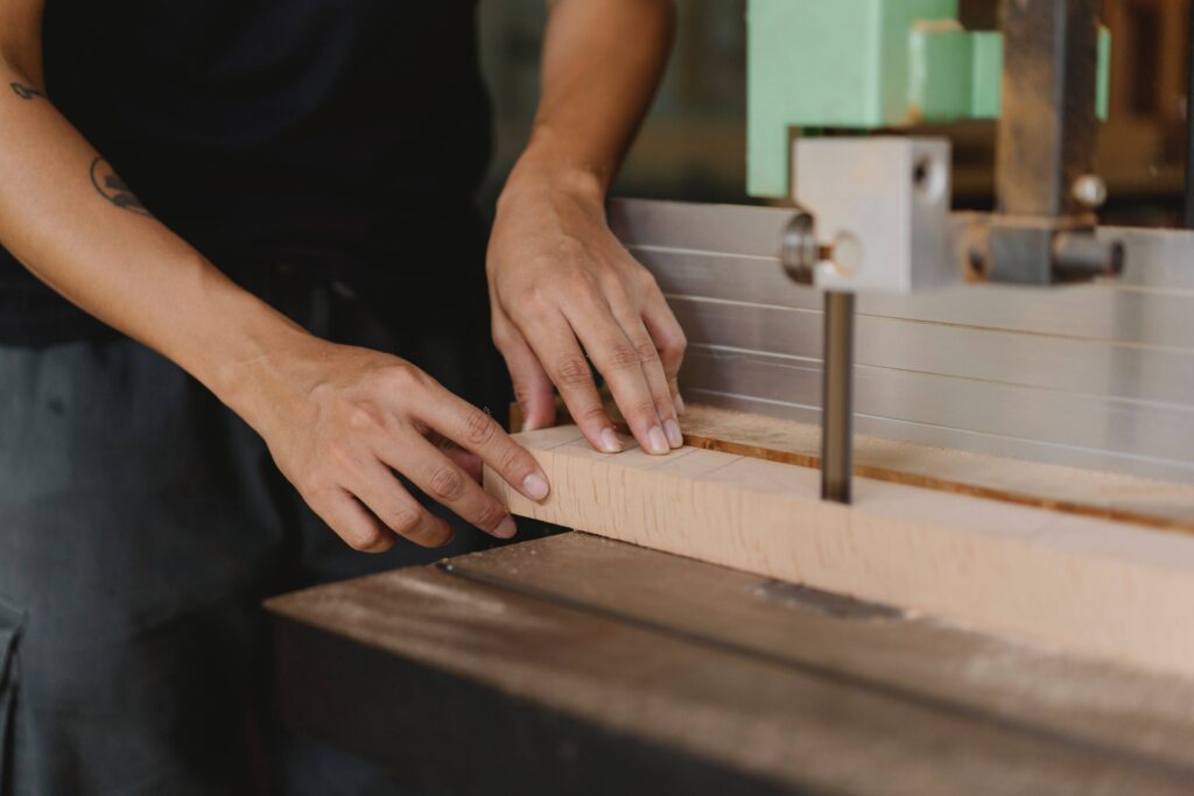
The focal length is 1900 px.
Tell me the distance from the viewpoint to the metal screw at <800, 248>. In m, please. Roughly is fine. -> 1.1 metres
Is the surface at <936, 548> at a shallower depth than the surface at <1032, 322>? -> Yep
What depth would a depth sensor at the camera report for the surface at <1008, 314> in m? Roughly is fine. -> 1.3 metres
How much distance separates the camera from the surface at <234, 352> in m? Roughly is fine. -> 1.3 metres
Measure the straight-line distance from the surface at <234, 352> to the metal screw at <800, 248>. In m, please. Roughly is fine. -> 0.4 metres
